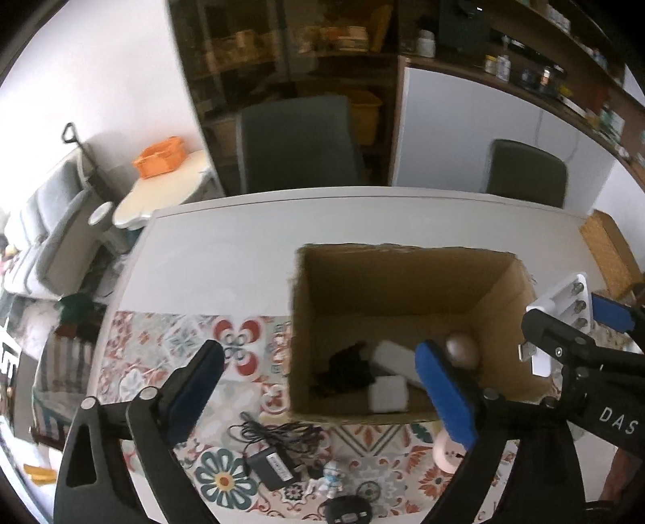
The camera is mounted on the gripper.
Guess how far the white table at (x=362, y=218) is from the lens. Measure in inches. 18.2
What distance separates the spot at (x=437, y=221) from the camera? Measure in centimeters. 45.0
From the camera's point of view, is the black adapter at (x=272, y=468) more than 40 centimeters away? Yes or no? No.
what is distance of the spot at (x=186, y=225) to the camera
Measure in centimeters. 49.3
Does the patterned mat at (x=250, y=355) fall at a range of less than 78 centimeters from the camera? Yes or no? Yes.
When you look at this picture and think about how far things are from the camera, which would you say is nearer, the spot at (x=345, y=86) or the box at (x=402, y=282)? box at (x=402, y=282)
